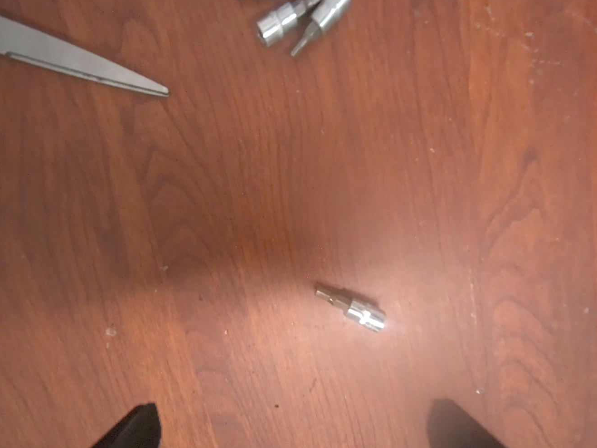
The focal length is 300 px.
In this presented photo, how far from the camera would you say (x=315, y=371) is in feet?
0.562

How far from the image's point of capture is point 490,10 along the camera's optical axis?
153 millimetres

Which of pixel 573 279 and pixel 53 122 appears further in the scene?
pixel 573 279

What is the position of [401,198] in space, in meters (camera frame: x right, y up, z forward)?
(0.055, 0.012, 0.162)

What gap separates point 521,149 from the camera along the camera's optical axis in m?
0.162

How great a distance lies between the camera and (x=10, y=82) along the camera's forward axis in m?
0.148

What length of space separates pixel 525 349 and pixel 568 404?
4.6 centimetres

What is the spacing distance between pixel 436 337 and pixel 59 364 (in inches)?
8.32

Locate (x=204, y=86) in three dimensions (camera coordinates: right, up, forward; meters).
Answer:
(-0.046, 0.062, 0.152)

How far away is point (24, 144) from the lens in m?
0.151

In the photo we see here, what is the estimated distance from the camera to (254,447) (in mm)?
176

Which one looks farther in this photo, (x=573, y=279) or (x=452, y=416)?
(x=573, y=279)

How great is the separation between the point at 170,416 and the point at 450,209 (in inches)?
7.52

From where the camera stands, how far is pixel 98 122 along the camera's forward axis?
15.1 cm

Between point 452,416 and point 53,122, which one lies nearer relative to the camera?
point 452,416

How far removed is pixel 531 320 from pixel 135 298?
22.2 cm

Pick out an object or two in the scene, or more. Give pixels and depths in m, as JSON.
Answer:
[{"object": "bench", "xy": [338, 171], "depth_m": 0.159}]

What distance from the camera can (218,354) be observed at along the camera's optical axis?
0.550 ft
